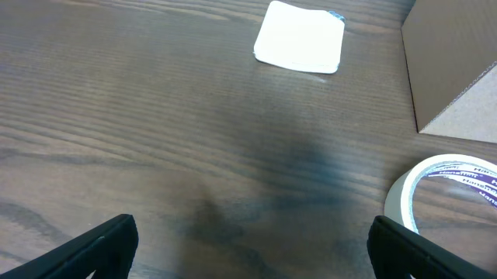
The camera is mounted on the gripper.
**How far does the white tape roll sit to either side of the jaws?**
right: 148 millimeters

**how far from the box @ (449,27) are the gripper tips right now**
198 millimeters

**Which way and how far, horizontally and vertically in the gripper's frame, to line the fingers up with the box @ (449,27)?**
right: 141 millimeters; up: 66 millimeters

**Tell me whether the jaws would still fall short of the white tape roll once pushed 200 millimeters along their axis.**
no

